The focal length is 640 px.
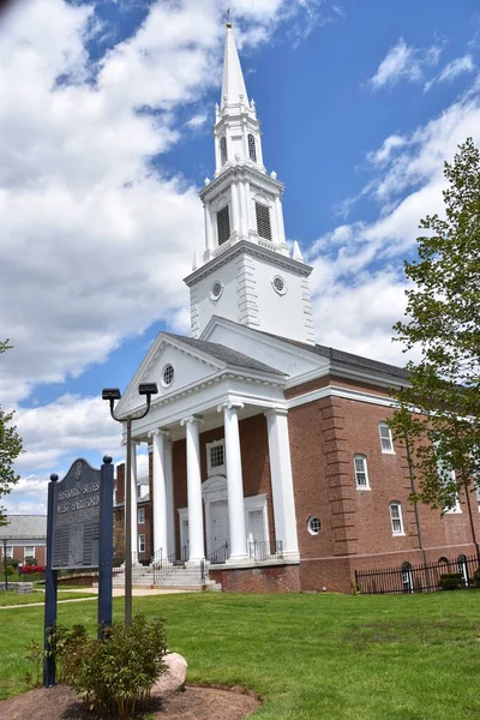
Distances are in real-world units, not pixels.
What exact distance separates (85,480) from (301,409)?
19192 mm

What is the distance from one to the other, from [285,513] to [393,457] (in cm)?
571

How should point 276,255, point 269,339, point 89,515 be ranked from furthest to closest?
point 276,255 → point 269,339 → point 89,515

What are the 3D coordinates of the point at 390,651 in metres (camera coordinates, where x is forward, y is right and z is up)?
(9.93, 2.35, -4.54)

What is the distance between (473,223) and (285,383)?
1205 centimetres

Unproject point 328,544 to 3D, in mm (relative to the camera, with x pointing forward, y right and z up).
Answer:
(25234, 3498, -7305)

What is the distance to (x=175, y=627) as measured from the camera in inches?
550

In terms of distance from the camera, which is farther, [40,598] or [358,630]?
[40,598]

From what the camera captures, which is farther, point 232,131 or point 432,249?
point 232,131

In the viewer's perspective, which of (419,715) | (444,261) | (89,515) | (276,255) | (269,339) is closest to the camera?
(419,715)

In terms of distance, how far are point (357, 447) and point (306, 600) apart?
8.93 meters

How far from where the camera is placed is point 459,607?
14773mm

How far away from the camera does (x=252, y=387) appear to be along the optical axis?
27.5 metres

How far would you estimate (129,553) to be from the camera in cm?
995

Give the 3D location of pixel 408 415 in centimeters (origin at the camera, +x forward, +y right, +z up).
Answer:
(1909, 506, -167)

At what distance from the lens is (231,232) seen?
3647cm

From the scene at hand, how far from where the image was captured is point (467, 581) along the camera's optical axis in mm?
24828

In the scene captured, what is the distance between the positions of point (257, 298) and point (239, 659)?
25932mm

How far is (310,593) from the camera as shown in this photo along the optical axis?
2345 cm

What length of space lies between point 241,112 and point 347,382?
2063cm

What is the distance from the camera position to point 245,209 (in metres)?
36.4

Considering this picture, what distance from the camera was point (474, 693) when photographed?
729 cm

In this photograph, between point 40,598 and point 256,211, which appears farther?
point 256,211
